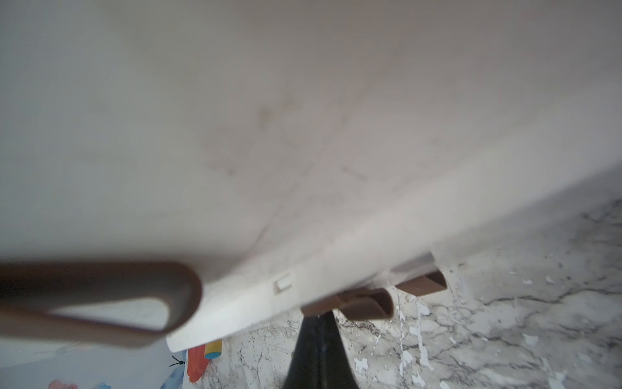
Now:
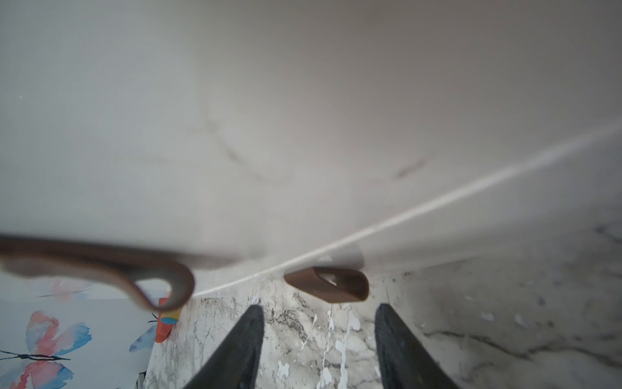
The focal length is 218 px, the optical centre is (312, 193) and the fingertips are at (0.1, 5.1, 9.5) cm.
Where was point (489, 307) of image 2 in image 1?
[528, 275]
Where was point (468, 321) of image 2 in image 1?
[514, 288]
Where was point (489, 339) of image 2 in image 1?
[531, 296]
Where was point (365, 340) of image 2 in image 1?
[436, 320]
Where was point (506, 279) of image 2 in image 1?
[535, 255]
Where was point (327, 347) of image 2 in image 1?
[402, 334]
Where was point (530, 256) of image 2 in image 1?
[546, 238]
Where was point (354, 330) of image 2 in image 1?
[424, 315]
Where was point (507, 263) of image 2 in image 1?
[533, 244]
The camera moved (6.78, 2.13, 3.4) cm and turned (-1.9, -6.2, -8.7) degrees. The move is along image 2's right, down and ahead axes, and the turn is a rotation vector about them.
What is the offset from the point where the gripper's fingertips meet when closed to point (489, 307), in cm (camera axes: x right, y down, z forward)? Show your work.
Same point in image 1: (528, 275)
Lens distortion: small
Corrected for the turn = (528, 275) rotated by (1.9, 6.2, 8.7) degrees = (560, 313)
Parallax in x = 560 - 489 = 71 px
Pixels from centre = 560 - 312 = 248 px
Depth = (focal length * move right - pixels from centre * move ahead) / parallax = (218 * 6.78 - 248 * 3.4) / 71 = (1478.04 - 843.2) / 71 = 634.84 / 71 = 8.9 cm
Right of the camera ≈ 7.2 cm
Down from the camera ≈ 4.4 cm
Offset = (right, down, depth) - fingertips = (7.2, 4.4, 8.9) - (0.1, 5.1, 9.5) = (7.1, -0.7, -0.6) cm
If I closed now, would that point be between the fingertips? no
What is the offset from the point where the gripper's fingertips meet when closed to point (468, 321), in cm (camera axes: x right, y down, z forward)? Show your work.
Same point in image 1: (514, 288)
Lens distortion: small
Corrected for the turn = (514, 288) rotated by (1.9, 6.2, 8.7) degrees = (540, 324)
Parallax in x = 540 - 468 = 72 px
Pixels from centre = 540 - 312 = 228 px
Depth = (focal length * move right - pixels from centre * move ahead) / parallax = (218 * 6.78 - 228 * 3.4) / 72 = (1478.04 - 775.2) / 72 = 702.84 / 72 = 9.8 cm
Right of the camera ≈ 7.0 cm
Down from the camera ≈ 5.4 cm
Offset = (right, down, depth) - fingertips = (7.0, 5.4, 9.8) - (0.1, 5.1, 9.5) = (6.9, 0.3, 0.3) cm
If I closed now, would that point be between the fingertips? no
